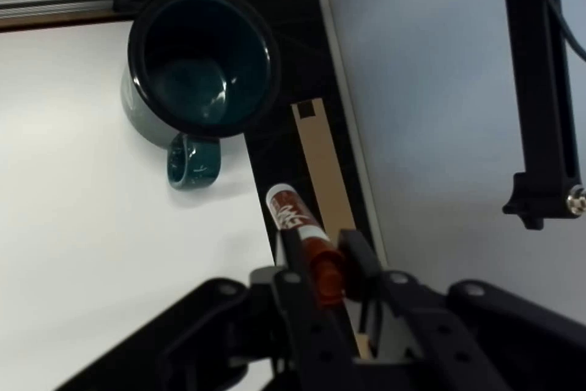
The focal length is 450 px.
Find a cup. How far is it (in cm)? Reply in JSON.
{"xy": [201, 71], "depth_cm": 36.7}
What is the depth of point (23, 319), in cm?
33.5
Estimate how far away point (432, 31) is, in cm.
98.0
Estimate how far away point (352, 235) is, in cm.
15.9
